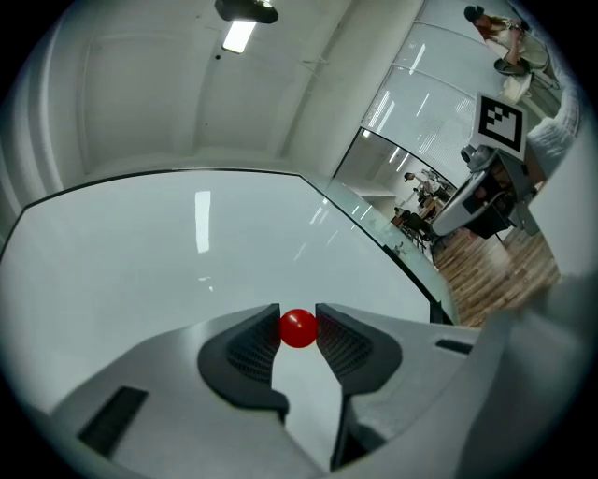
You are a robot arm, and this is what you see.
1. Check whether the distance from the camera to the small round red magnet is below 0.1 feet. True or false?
False.
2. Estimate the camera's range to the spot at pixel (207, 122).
4.3 feet or so.
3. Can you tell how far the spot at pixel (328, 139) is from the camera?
Approximately 6.5 feet.
